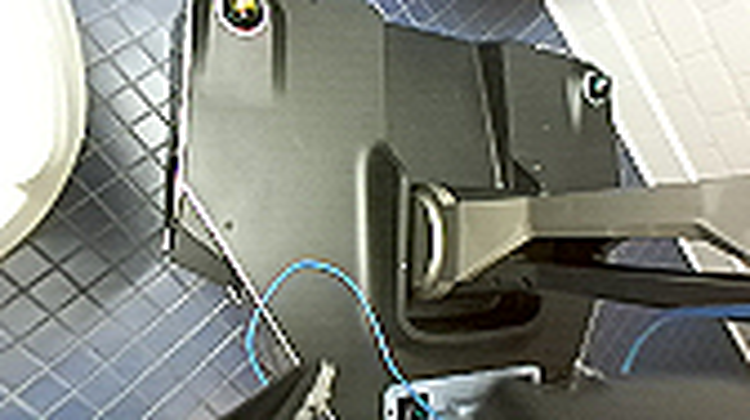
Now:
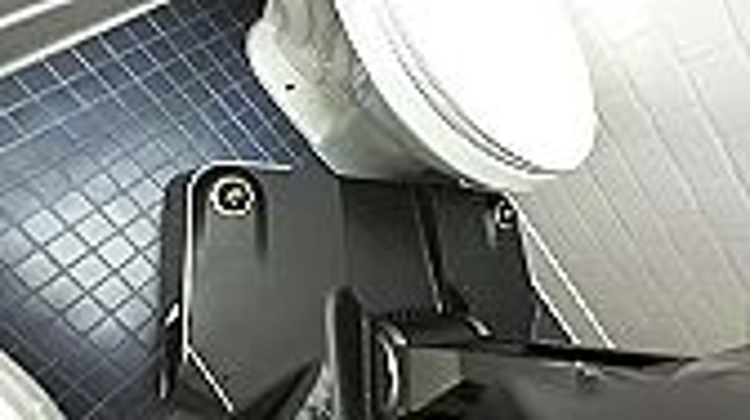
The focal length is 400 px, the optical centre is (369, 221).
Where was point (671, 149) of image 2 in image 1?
out of view
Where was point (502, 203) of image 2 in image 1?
[592, 73]
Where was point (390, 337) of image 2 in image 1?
[435, 194]
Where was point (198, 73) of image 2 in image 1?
out of view
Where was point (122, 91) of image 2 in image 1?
out of view
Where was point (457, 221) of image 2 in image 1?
[532, 85]
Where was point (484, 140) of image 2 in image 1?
out of view
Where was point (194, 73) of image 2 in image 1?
out of view
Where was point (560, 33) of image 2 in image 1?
out of view
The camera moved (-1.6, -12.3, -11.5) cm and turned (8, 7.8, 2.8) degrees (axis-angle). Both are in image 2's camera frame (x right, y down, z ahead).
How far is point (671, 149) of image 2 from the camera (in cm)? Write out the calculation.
In image 1: out of view, so can't triangulate
Depth by eye ≈ 75.7 cm
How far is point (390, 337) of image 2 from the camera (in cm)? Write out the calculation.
In image 1: (435, 194)
Lens distortion: small
Corrected for the turn = (435, 194) rotated by (-8, -7.8, -2.8) degrees = (380, 248)
Disparity in y = 248 - 337 = -89 px
Pixels from centre = 248 - 221 = 27 px
Depth = (focal length · move down - pixels from centre · move ahead) / disparity = (400 · (-12.3) - 27 · (-11.5)) / (-89) = (-4920 - (-310.5)) / (-89) = -4609.5 / (-89) = 51.8 cm
